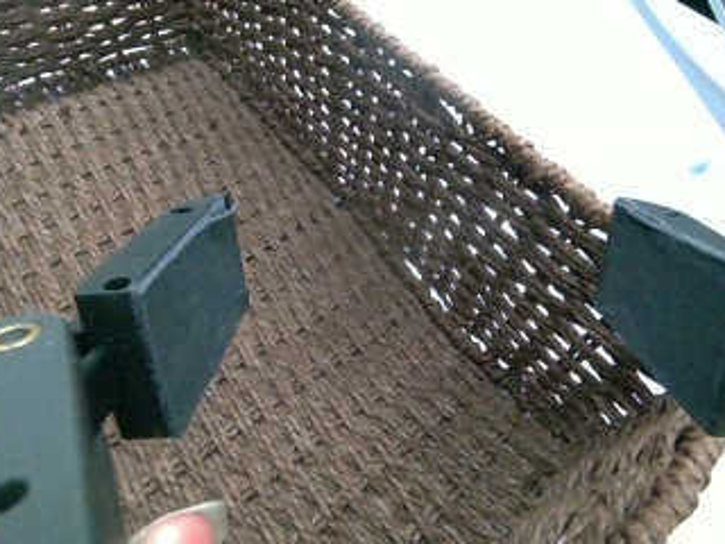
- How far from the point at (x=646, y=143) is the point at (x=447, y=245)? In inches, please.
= 10
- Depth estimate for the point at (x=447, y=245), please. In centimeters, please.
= 23
